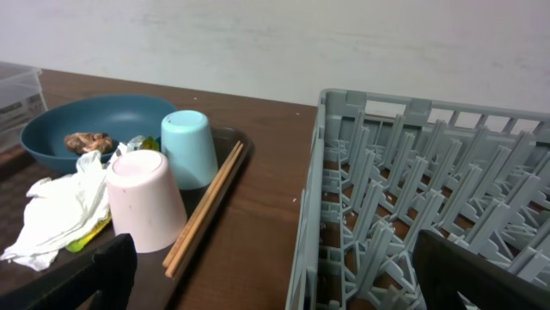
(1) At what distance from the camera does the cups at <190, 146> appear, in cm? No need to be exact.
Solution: 33 centimetres
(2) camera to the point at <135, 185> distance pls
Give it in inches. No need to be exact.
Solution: 10 inches
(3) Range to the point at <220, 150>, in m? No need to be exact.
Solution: 0.43 metres
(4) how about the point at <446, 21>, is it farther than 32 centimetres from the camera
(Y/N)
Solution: Y
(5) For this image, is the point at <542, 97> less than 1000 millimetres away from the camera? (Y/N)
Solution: Y
